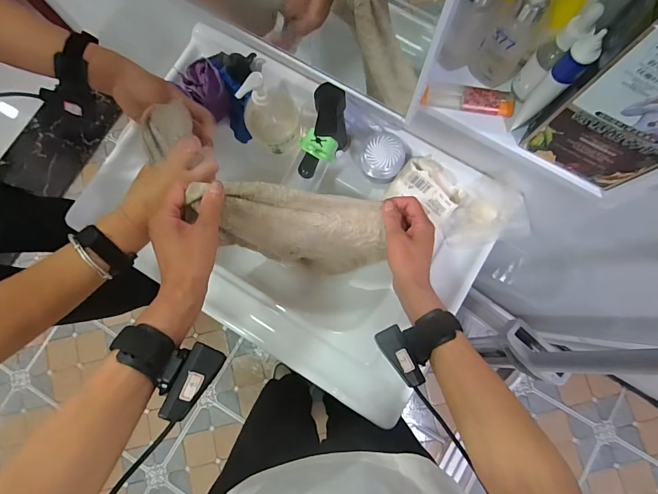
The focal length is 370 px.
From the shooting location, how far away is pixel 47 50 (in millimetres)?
463

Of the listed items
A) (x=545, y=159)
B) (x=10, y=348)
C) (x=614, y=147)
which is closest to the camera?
(x=614, y=147)

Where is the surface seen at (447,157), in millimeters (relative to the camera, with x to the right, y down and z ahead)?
(183, -138, 579)

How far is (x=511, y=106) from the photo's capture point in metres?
0.344

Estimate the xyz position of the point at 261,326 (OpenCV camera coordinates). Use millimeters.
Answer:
(-104, 122, 576)

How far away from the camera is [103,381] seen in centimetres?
29.9

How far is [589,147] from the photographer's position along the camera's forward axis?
0.966 feet

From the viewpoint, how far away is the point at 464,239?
0.584 meters

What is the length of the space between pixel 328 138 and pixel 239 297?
0.901ft

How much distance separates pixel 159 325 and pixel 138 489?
1.303m

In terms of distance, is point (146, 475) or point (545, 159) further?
point (146, 475)

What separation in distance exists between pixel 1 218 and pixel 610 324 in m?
1.410

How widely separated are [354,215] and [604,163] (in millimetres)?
264

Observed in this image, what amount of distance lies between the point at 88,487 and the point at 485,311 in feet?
3.865

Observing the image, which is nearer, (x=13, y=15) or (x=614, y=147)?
(x=614, y=147)

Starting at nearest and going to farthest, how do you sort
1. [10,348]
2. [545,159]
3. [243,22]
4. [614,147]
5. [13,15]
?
1. [614,147]
2. [545,159]
3. [10,348]
4. [13,15]
5. [243,22]

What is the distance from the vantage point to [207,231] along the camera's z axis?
0.368 meters

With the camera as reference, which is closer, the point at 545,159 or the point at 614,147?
the point at 614,147

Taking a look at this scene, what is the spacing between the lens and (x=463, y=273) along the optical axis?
571 millimetres

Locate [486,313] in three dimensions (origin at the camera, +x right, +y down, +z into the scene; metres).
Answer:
(0.518, 0.220, 1.230)

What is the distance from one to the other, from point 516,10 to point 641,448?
1.565 m

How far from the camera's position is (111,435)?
296 millimetres

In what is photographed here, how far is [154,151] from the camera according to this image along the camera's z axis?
1.473ft
